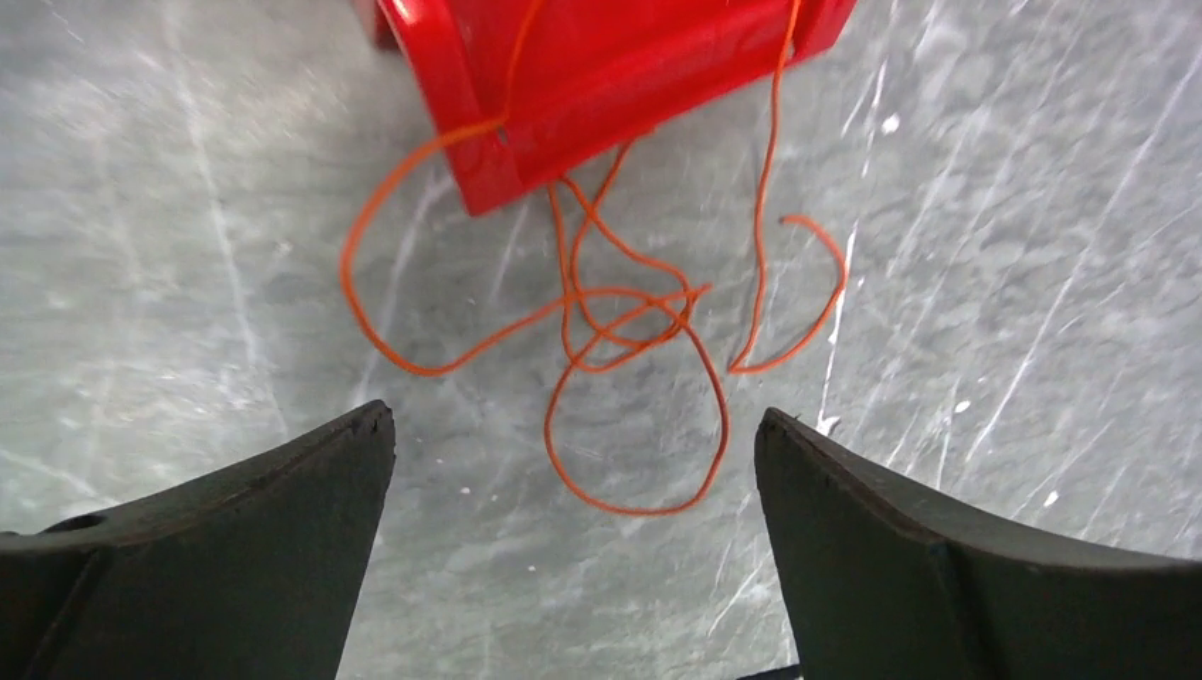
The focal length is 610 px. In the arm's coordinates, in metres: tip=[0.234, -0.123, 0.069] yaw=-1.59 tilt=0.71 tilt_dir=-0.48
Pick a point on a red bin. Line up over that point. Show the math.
Red bin: at (628, 60)
Spot straight below the gripper: (513, 349)
Error right in the picture ≈ 0.020 m
Error up in the picture ≈ 0.083 m
Picture right, in the arm's axes = (cos(yaw), sin(yaw)) = (cos(-1.59), sin(-1.59)) = (-0.019, -1.000)
Picture up, in the arm's axes = (-sin(yaw), cos(yaw)) = (1.000, -0.019)
Move = error right × picture right + error up × picture up = 0.020 × (-0.019, -1.000) + 0.083 × (1.000, -0.019) = (0.083, -0.022) m
New position = tip + move = (0.234, -0.123) + (0.083, -0.022) = (0.317, -0.145) m
Distance to move = √(0.083² + (-0.022)²) = 0.086 m
Lined up to begin with (within 0.02 m)? 0.086 ≥ 0.02, so no
